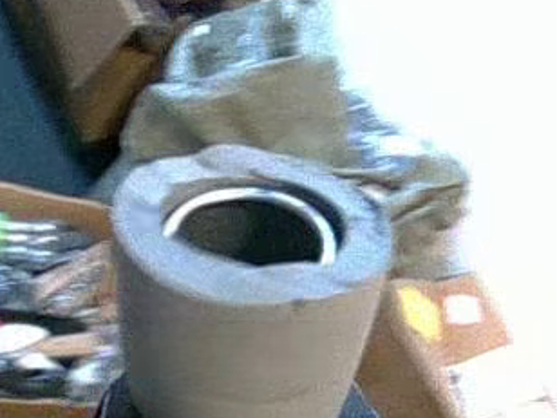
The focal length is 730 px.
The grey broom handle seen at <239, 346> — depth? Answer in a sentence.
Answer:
I'd say 2.5 inches.
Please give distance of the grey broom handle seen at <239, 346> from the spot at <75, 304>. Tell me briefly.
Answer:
~38.9 inches
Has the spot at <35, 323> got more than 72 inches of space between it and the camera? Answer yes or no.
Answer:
No.
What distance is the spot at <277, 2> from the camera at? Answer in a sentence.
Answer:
It's 44.4 inches away.
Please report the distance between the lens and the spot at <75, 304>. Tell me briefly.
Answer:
39.4 inches, roughly.
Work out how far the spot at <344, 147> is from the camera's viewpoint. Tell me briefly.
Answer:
Roughly 45.5 inches from the viewpoint.
